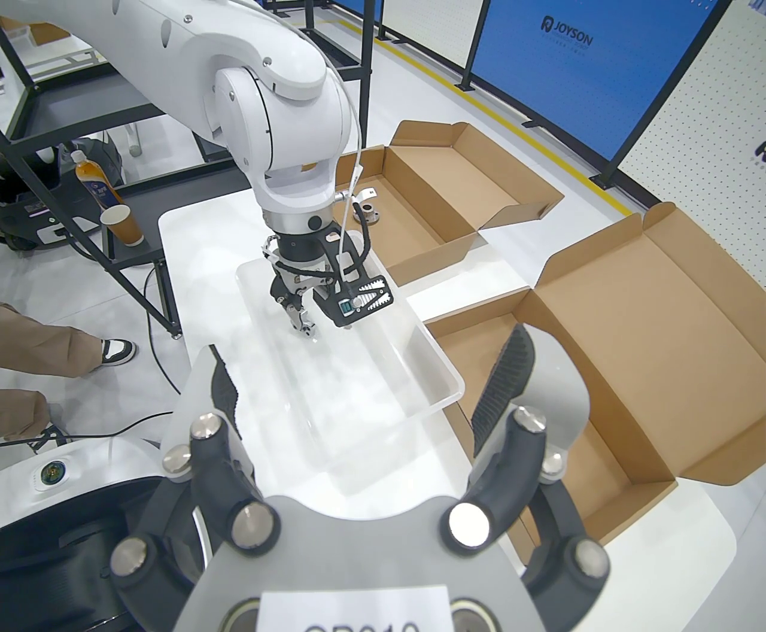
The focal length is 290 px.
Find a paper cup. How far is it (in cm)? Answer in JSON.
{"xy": [118, 218], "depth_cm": 73.5}
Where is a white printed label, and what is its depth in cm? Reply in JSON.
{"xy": [392, 608], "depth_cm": 4.5}
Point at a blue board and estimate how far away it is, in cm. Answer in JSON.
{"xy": [589, 64], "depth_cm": 149.4}
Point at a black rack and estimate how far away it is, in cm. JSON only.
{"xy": [91, 99], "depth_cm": 58.0}
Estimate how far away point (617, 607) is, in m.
0.30
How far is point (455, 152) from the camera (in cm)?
70.9
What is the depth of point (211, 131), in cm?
25.1
